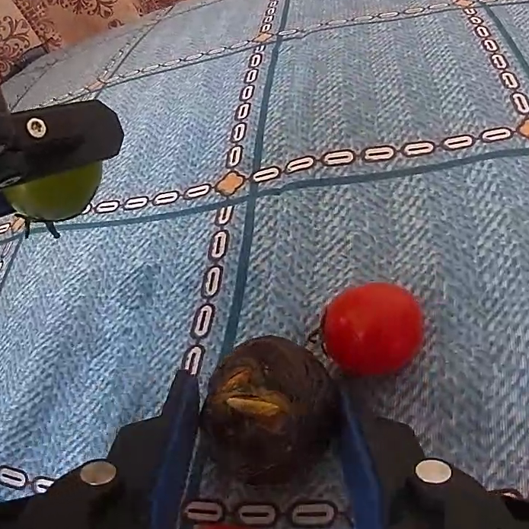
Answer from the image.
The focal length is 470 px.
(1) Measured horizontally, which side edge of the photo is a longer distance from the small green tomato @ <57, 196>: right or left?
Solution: right
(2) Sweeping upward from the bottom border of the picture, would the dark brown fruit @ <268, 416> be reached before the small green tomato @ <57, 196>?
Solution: yes
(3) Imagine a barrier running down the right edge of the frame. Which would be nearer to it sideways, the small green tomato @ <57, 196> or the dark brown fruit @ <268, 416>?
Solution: the dark brown fruit
